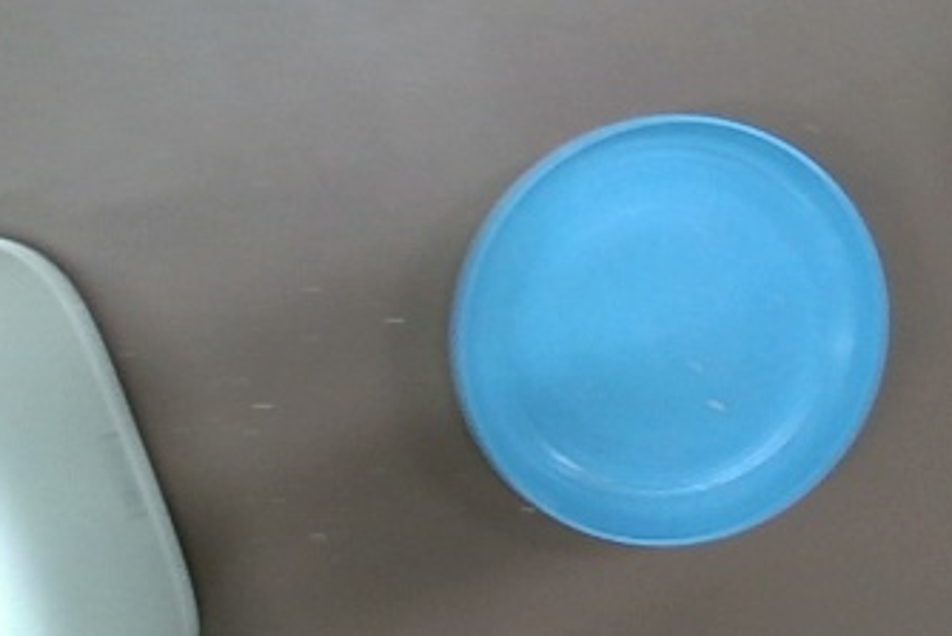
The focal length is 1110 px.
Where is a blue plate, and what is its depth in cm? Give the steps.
Position in the image: (668, 329)
Edges: (451, 330), (887, 330)
Size in the image = 887 - 451 = 436 px
Real size ~ 20.2 cm
Distance from the camera = focal length * real size / size in the image = 1110 * 20.2 / 436 = 51.4 cm
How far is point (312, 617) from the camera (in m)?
0.532
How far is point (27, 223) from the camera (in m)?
0.483
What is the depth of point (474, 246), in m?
0.482
